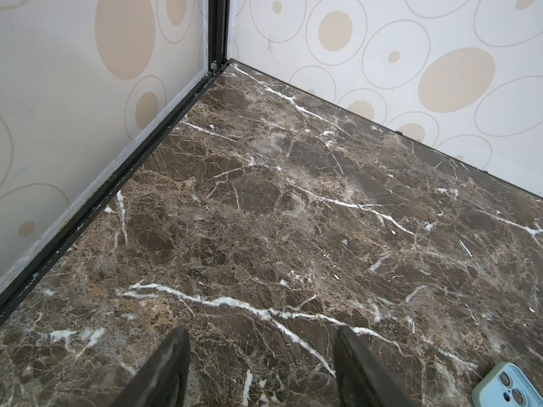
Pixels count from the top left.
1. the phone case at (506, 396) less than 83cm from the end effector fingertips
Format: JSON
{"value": true}
